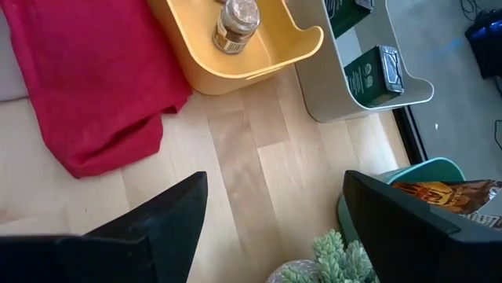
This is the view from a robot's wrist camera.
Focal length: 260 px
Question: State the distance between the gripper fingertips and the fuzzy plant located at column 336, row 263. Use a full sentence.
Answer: The Euclidean distance from the gripper fingertips to the fuzzy plant located at column 336, row 263 is 0.133 metres.

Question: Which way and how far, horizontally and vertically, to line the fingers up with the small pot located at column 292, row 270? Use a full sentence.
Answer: Aiming the tool tip at the small pot located at column 292, row 270 without moving forward requires 0.025 metres right and 0.121 metres down.

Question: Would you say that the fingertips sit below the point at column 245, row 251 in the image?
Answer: No.

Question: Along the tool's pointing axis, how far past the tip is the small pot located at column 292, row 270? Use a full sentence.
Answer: Ignoring sideways offset, the small pot located at column 292, row 270 is ahead of the fingertips along the approach axis by 0.066 metres.

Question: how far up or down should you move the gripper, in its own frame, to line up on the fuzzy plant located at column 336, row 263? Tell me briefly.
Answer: It's 0.105 metres down.

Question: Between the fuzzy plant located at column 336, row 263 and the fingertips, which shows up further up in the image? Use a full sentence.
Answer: The fingertips are further up in the image.

